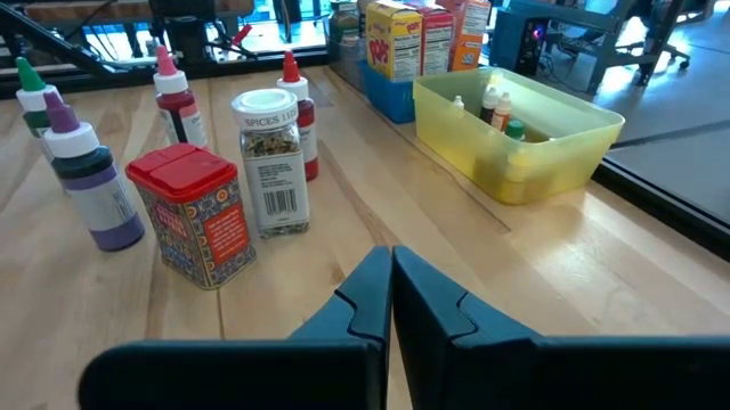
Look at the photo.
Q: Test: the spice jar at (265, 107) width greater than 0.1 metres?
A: no
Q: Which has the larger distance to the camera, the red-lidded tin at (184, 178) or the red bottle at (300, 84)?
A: the red bottle
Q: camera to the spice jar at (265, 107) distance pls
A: 0.243 metres
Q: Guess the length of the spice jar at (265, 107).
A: 0.112 metres
